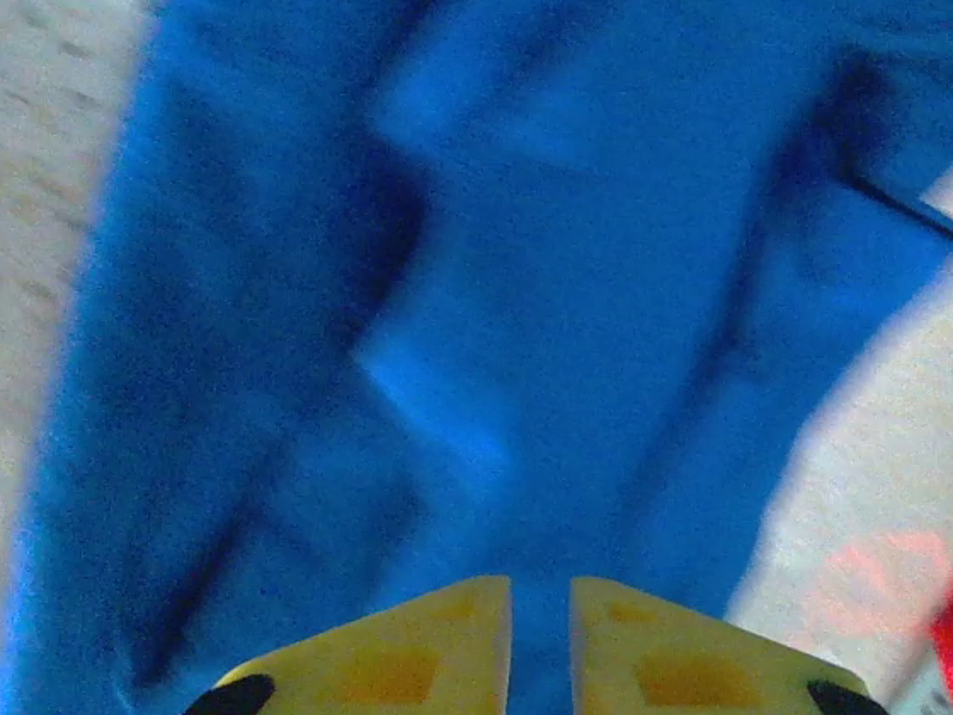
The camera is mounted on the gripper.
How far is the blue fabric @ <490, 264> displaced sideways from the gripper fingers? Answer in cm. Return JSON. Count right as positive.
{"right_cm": -1.1}
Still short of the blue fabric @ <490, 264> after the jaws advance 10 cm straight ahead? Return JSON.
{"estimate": false}
